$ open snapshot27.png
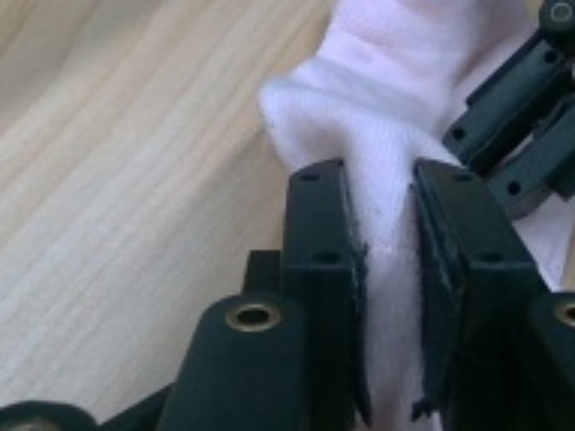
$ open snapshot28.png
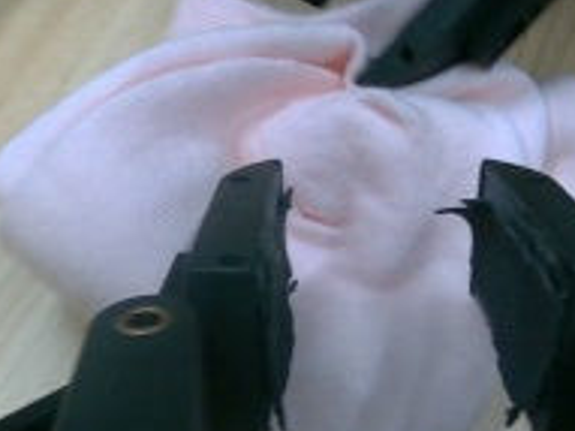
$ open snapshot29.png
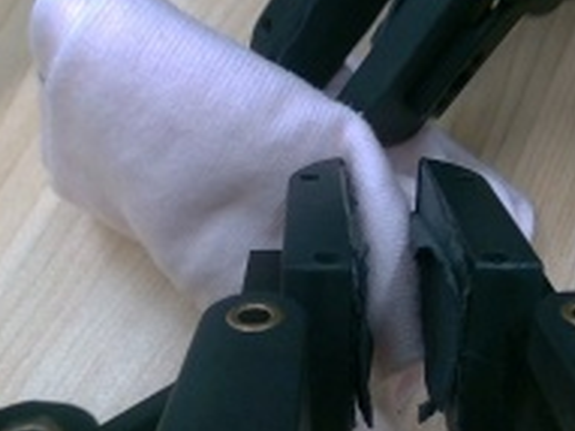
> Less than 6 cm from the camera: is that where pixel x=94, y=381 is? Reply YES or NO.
NO
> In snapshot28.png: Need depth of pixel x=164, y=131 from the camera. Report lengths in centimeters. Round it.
10
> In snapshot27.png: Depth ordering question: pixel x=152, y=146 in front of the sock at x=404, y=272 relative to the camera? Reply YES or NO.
NO
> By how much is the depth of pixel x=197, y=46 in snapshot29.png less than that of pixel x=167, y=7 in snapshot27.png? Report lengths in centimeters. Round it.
12
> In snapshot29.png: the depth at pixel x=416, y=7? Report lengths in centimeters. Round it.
11
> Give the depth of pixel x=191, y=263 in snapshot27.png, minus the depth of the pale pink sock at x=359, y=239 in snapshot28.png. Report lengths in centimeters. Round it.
5
